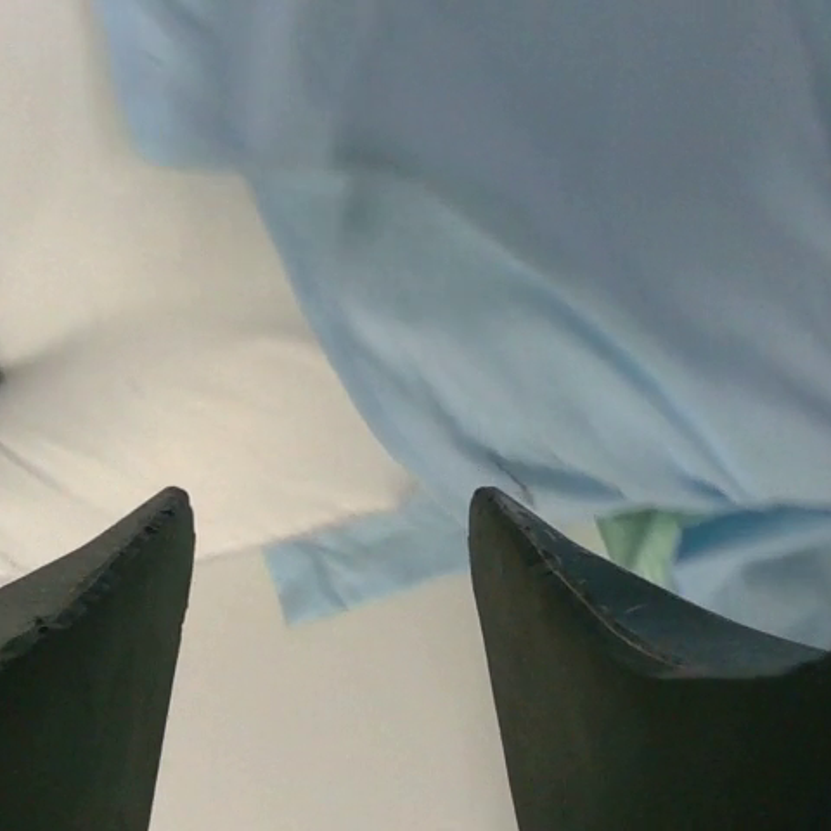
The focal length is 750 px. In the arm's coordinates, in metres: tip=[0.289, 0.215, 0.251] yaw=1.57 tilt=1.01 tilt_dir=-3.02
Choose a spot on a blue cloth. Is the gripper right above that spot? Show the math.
Blue cloth: at (516, 250)
Spot straight below the gripper: (426, 501)
Offset right in the picture ≈ 0.043 m
Offset up in the picture ≈ 0.080 m
Picture right, in the arm's axes = (cos(yaw), sin(yaw)) = (cos(1.57), sin(1.57)) = (0.001, 1.000)
Picture up, in the arm's axes = (-sin(yaw), cos(yaw)) = (-1.000, 0.001)
Move = offset right × picture right + offset up × picture up = 0.043 × (0.001, 1.000) + 0.080 × (-1.000, 0.001) = (-0.080, 0.043) m
Target = tip + move = (0.289, 0.215) + (-0.080, 0.043) = (0.209, 0.258) m
Length of the move = √((-0.080)² + 0.043²) = 0.091 m
Lined up (within 0.02 m)? 0.091 ≥ 0.02, so no
